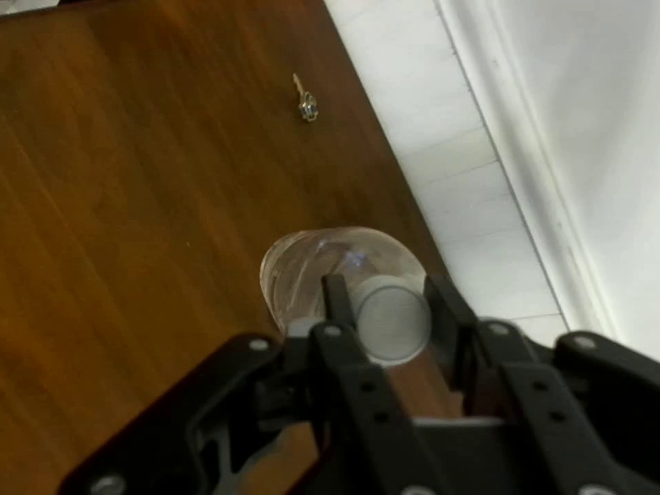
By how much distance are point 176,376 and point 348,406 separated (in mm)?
288

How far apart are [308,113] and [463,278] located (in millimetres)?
325

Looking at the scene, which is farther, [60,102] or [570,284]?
[570,284]

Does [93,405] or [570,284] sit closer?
[93,405]

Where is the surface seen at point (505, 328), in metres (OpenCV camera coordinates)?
(0.044, 0.020, 0.130)

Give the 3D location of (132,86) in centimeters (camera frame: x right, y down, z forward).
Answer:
(-14.7, -12.0, 36.7)

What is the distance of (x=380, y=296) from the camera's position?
16.4cm

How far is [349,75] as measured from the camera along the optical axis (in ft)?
1.98

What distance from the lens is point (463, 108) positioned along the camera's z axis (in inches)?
23.33

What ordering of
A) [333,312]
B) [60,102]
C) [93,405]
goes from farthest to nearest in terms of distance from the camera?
[60,102]
[93,405]
[333,312]

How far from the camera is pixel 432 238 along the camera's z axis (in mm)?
687

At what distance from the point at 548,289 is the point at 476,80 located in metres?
0.28

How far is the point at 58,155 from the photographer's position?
31.4cm

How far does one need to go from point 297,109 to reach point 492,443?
461 millimetres

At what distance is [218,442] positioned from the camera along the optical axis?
97mm

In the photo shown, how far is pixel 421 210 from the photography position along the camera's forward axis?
67.2 cm

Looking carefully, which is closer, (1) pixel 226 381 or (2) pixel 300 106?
(1) pixel 226 381

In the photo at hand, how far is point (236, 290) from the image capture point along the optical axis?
40.6cm

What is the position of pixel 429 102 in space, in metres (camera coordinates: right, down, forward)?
(0.116, -0.172, 0.607)

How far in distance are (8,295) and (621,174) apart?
1.902 ft

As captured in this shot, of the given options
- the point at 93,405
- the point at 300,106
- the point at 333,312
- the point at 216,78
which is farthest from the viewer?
the point at 300,106

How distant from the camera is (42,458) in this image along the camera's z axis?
27.4 centimetres

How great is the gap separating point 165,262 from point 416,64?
38.9cm
